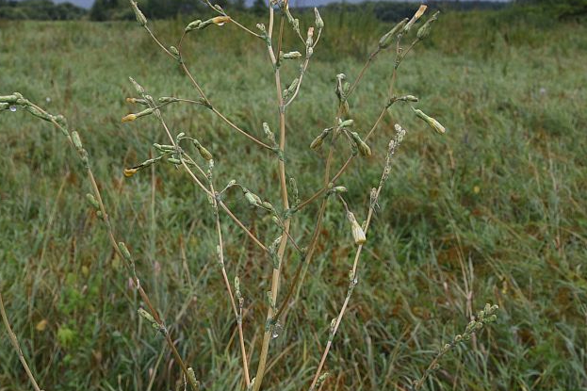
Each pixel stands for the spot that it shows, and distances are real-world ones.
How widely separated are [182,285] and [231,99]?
10.4ft

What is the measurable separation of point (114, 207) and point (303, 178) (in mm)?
1024

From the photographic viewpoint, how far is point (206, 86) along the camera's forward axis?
5920 millimetres

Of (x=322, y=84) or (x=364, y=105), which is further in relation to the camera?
(x=322, y=84)

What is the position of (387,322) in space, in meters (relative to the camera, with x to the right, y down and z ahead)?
(0.31, 0.41, 2.19)

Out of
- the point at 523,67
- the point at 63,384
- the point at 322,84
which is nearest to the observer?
the point at 63,384

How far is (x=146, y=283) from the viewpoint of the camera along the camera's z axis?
2197 mm

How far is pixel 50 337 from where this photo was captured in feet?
6.73

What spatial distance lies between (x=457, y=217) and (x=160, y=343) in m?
1.53

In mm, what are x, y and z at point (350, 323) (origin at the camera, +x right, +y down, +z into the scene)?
(178, 404, 2121)

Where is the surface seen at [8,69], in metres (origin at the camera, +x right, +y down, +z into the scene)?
(-2.99, -1.33, 6.69)

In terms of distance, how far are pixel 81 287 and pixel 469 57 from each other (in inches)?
272

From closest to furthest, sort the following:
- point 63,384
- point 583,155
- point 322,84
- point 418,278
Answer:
point 63,384 → point 418,278 → point 583,155 → point 322,84

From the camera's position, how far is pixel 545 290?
2376mm

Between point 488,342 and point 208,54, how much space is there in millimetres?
6440

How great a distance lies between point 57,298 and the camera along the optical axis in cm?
216

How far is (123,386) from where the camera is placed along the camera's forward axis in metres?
1.94

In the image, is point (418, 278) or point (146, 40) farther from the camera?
point (146, 40)

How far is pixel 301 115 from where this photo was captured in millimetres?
4576

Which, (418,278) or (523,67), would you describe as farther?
(523,67)

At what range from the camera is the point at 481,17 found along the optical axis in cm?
1203

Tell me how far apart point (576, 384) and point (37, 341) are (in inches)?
63.5

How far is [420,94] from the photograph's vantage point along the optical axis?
563 cm
